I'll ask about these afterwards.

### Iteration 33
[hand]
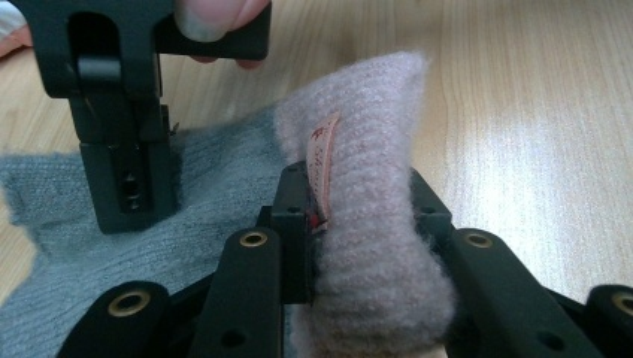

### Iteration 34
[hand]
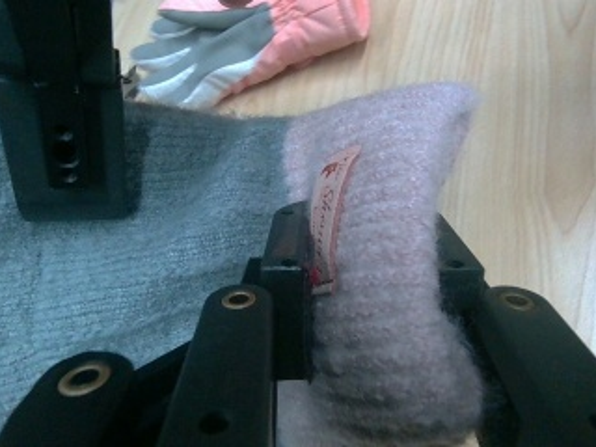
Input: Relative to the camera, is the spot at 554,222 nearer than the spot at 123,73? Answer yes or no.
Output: Yes.
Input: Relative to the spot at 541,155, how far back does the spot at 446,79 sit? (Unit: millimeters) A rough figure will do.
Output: The gap is 43 millimetres.
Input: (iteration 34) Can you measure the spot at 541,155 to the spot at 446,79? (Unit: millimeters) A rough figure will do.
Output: Around 81 millimetres.
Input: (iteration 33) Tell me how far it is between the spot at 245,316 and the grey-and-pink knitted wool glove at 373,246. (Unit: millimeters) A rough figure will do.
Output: About 31 millimetres apart.

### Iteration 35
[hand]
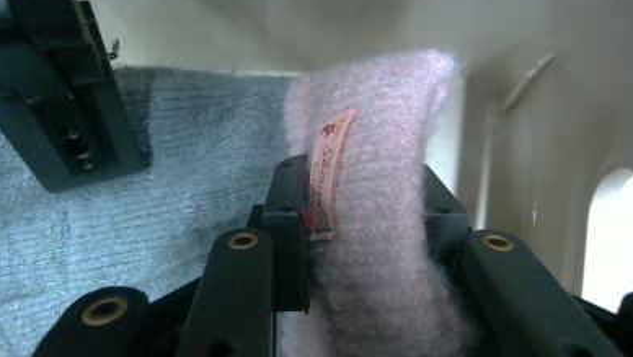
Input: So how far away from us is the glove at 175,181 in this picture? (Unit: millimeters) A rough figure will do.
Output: Roughly 122 millimetres from the viewpoint.
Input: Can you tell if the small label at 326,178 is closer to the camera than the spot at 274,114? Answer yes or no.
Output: Yes.
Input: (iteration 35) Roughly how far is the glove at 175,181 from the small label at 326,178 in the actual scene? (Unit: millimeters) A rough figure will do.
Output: It's about 64 millimetres.

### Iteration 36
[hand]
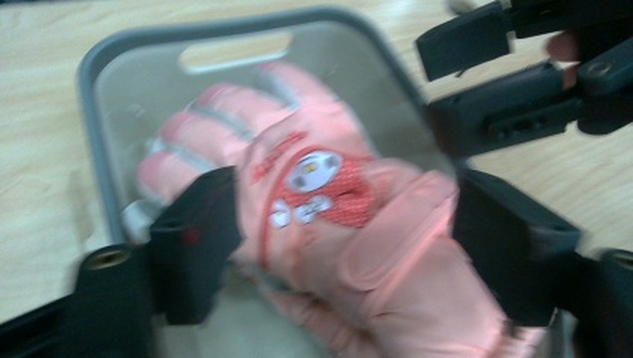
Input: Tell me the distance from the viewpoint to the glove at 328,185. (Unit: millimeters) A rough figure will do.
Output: It's roughly 134 millimetres from the lens.
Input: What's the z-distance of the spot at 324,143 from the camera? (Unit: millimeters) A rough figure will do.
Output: About 151 millimetres from the camera.
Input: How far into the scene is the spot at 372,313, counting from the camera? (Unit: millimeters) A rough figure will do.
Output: About 112 millimetres.
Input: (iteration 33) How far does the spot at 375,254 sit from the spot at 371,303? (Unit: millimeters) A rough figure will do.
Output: approx 10 millimetres
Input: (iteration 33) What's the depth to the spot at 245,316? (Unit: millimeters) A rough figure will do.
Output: About 51 millimetres from the camera.
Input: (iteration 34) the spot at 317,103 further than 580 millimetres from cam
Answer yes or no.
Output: No.
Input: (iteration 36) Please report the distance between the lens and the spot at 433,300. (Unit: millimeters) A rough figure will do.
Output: It's 99 millimetres away.
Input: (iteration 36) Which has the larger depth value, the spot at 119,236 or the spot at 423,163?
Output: It's the spot at 423,163.
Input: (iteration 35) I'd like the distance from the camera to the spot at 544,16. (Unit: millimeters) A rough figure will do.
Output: 148 millimetres or so.
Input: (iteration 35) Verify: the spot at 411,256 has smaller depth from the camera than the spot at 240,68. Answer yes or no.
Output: Yes.
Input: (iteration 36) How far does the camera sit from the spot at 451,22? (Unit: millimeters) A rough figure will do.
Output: It's 158 millimetres away.
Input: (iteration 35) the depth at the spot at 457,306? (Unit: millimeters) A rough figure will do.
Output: Close to 68 millimetres.
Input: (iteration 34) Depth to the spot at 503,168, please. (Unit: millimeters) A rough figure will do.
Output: I'd say 224 millimetres.
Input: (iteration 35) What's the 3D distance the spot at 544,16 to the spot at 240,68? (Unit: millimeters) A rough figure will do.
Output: That's roughly 142 millimetres.
